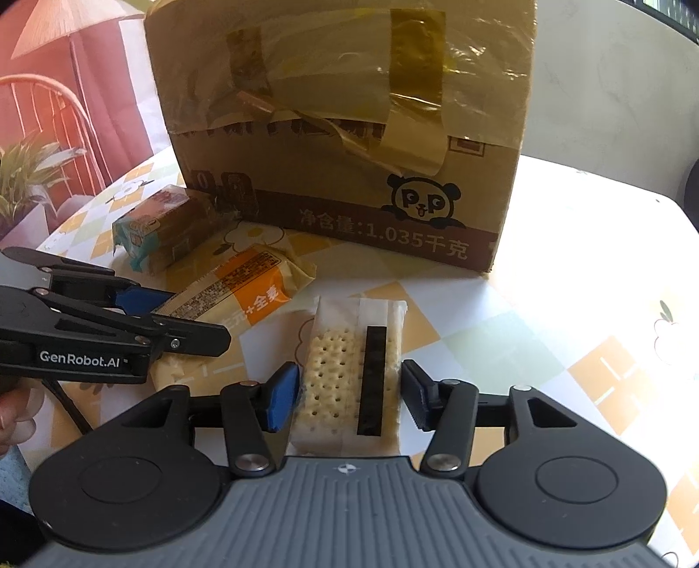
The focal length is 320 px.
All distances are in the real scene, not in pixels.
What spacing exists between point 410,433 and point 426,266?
0.125 metres

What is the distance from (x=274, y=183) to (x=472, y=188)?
5.72 inches

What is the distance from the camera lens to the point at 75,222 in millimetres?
356

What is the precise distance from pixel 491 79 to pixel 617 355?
182mm

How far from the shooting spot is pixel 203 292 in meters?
0.184

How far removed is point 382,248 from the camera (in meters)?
0.240

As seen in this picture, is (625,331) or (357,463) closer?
(357,463)

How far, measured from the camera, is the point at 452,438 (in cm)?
6.2

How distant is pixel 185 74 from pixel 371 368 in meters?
0.248

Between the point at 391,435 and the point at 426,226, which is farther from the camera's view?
the point at 426,226

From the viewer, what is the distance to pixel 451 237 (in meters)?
0.206

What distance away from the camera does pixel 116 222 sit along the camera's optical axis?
0.242 meters

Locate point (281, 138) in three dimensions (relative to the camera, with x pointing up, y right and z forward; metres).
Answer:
(0.103, -0.045, 0.203)

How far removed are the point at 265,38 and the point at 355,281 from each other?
17.3 cm

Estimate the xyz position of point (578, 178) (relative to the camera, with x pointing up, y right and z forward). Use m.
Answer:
(0.144, 0.300, 0.328)

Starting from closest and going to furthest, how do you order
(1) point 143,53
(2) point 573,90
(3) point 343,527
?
(3) point 343,527
(1) point 143,53
(2) point 573,90

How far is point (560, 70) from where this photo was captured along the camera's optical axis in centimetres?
89.3

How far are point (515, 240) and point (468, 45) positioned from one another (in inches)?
6.57

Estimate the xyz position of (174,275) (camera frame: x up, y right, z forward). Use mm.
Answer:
(11, -142, 241)

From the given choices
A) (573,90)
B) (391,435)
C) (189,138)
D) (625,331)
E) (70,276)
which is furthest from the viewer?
(573,90)

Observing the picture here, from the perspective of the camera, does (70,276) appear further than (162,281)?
No

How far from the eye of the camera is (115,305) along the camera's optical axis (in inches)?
6.58

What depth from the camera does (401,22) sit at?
0.399ft
